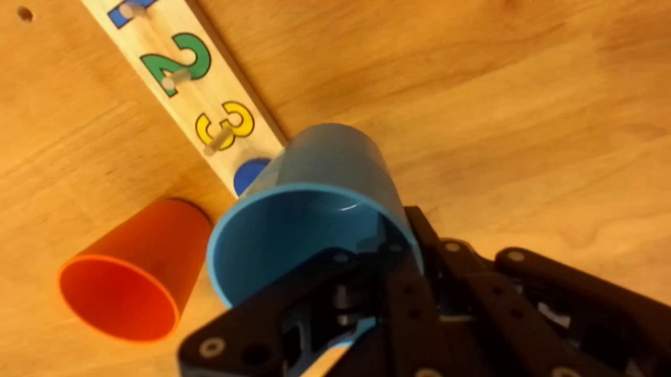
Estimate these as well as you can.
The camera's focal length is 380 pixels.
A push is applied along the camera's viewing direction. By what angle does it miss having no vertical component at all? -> about 58 degrees
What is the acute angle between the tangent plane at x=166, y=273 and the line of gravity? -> about 8 degrees
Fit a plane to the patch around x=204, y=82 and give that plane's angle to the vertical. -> about 88 degrees
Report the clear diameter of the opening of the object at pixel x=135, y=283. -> about 74 mm
